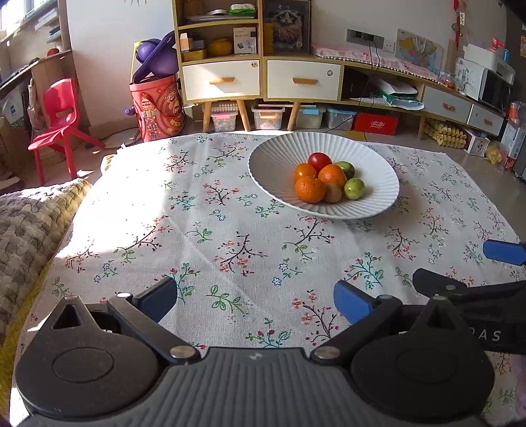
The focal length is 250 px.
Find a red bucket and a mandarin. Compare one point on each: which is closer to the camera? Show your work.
Red bucket: pixel (157, 104), depth ~ 102.5 cm
Mandarin: pixel (309, 189), depth ~ 26.9 cm
Compare the depths: 26.9 < 102.5
Closer to the camera: mandarin
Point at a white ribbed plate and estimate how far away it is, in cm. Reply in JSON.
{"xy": [273, 162], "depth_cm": 34.1}
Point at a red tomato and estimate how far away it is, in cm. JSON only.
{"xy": [318, 160], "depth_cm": 32.6}
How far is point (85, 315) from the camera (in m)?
0.07
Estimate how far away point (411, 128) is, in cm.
127.6
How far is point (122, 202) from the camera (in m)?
0.32
